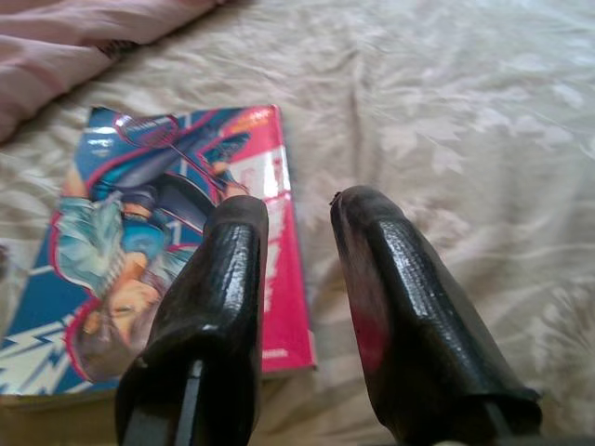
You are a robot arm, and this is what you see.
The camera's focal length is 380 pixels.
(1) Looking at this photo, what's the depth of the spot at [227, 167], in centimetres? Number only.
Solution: 26.3
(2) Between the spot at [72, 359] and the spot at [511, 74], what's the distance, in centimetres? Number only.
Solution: 39.8
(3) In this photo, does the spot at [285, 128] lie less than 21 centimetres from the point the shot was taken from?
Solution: No
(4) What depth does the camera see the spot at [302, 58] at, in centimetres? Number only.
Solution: 37.9
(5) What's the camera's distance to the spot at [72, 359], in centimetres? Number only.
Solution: 17.6
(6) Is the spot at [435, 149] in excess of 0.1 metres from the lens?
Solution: Yes
